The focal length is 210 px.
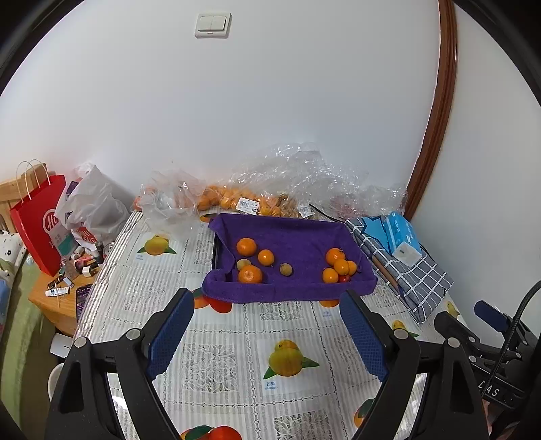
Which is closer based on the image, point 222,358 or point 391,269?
point 222,358

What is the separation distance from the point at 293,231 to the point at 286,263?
0.133m

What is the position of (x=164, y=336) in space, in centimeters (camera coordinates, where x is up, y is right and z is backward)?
(-4.3, -4.3, -7.3)

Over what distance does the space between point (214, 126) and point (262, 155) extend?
161mm

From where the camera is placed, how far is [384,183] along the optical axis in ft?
2.187

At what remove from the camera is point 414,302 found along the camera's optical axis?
0.348 metres

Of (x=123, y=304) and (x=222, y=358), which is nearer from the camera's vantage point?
(x=222, y=358)

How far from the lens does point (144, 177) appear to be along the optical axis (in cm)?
55.6

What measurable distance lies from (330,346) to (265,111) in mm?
569

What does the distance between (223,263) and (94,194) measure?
1.340 feet

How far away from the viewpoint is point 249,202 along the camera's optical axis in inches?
21.50

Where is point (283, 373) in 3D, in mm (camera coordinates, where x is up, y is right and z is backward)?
(-198, 25, -251)

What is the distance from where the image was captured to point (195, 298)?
33.0 cm

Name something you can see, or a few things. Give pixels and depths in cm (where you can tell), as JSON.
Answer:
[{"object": "checked cloth bag", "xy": [406, 271]}, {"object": "small red fruit", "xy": [344, 278], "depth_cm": 39.6}, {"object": "red paper bag", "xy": [41, 223]}, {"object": "purple towel", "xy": [298, 234], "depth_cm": 51.4}, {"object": "blue tissue pack", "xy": [404, 237], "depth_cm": 44.9}]

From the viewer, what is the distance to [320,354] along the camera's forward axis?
28.2cm

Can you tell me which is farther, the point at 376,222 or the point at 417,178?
the point at 417,178

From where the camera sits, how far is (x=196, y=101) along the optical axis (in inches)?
17.80

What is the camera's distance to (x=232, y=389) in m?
0.221
